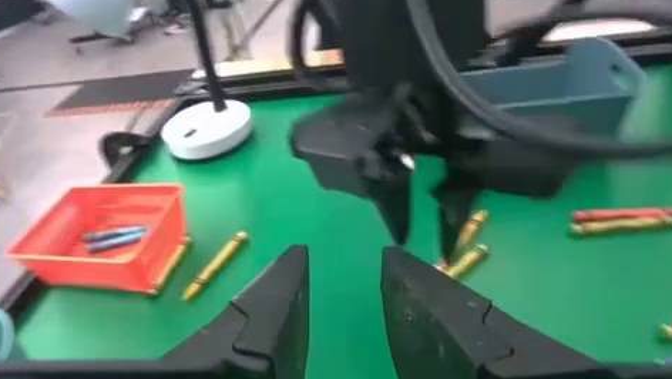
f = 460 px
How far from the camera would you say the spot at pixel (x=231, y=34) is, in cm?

It's about 122.1 centimetres away.

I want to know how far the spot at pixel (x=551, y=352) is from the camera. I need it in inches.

The spot at pixel (x=551, y=352) sits about 2.5 inches away.

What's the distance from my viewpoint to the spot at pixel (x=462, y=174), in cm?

About 27.6 centimetres from the camera.

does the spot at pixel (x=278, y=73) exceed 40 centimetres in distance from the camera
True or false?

True

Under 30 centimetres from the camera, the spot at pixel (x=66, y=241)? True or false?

False

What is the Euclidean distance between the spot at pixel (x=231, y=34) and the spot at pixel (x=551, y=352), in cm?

Just about 127.7 centimetres.

